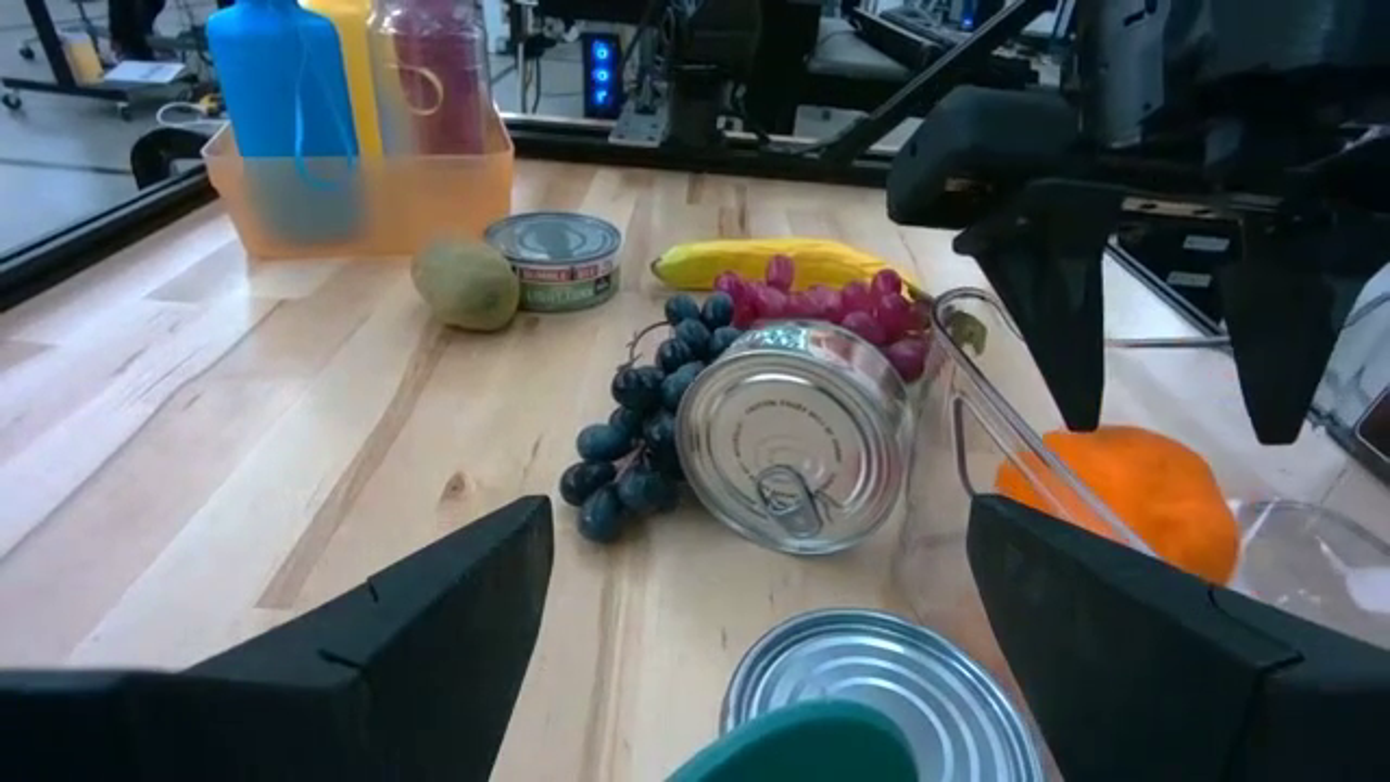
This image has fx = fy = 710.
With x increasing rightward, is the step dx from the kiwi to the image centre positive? yes
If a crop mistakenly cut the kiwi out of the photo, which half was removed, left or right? left
